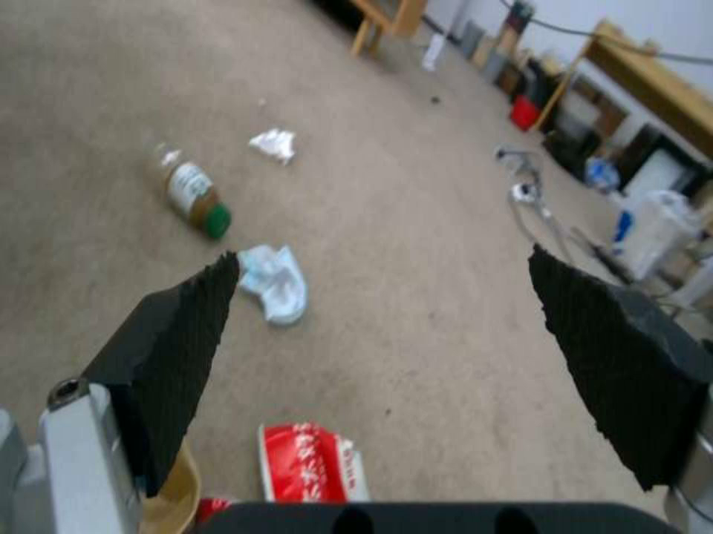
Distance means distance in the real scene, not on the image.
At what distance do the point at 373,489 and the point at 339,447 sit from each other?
80mm

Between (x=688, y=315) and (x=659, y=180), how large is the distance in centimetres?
147.1

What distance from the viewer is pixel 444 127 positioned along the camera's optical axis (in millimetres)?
1628

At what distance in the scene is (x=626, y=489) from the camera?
68.8cm

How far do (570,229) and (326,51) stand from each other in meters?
1.250

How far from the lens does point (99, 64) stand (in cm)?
64.5

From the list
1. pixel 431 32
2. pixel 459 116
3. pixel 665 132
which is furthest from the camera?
pixel 431 32

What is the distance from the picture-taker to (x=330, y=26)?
1669mm

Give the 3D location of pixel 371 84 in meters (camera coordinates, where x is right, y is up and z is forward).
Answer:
(0.054, 0.552, 1.443)

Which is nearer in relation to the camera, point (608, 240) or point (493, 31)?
point (608, 240)

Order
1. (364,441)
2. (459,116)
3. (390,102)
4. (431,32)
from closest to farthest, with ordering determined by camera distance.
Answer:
(364,441)
(390,102)
(459,116)
(431,32)

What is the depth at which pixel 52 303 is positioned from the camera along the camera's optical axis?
371 mm

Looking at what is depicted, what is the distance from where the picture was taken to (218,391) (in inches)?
16.03

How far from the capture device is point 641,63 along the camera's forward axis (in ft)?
8.494

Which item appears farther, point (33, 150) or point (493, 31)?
point (493, 31)

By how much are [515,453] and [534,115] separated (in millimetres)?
2602

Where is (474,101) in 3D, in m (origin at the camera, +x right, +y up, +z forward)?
(0.792, 0.849, 2.451)

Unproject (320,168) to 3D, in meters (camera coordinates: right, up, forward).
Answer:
(-0.086, 0.170, 0.824)

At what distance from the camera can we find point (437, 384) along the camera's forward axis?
595 mm

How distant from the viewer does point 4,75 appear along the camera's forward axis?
51.8 cm

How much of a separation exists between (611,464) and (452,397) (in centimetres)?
38.9

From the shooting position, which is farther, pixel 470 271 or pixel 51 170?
pixel 470 271

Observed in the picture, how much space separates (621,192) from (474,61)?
1.721 meters
